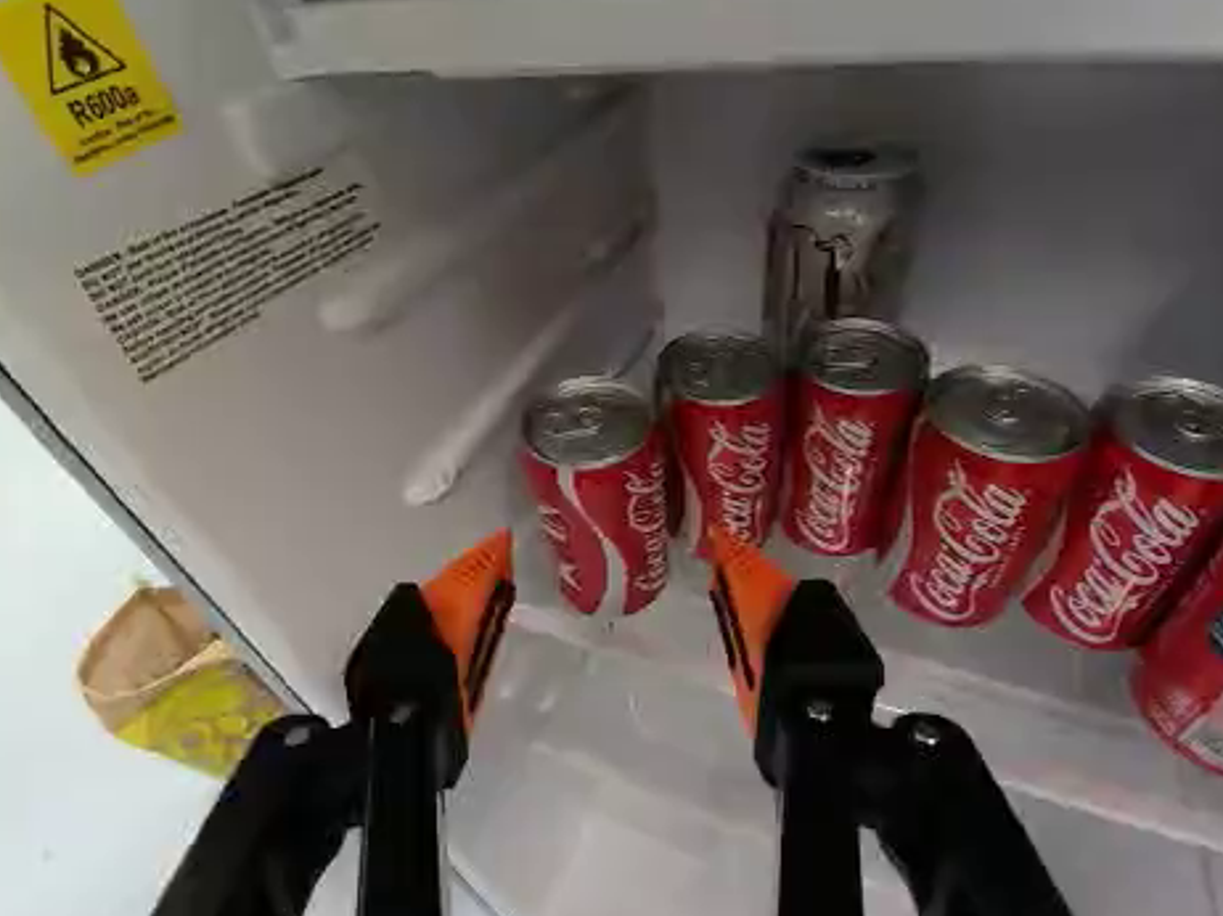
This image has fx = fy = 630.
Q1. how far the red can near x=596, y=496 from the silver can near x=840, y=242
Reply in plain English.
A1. Taking depth into account, the red can near x=596, y=496 and the silver can near x=840, y=242 are 16.3 centimeters apart.

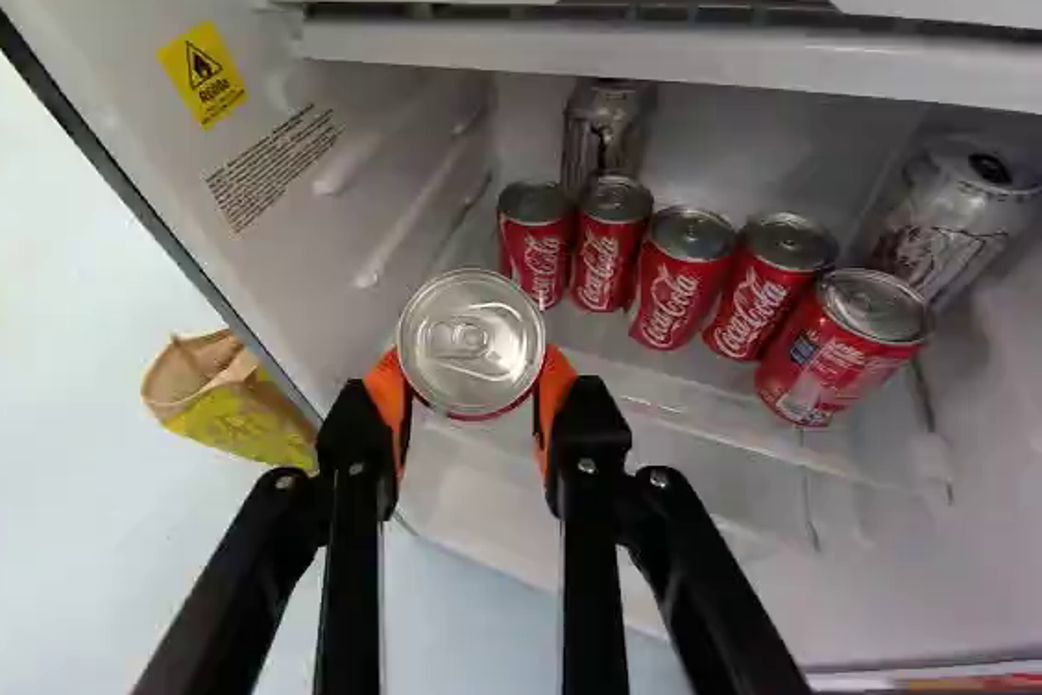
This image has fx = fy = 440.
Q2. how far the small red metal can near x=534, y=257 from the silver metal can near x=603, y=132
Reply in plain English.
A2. Taking depth into account, the small red metal can near x=534, y=257 and the silver metal can near x=603, y=132 are 11.2 centimeters apart.

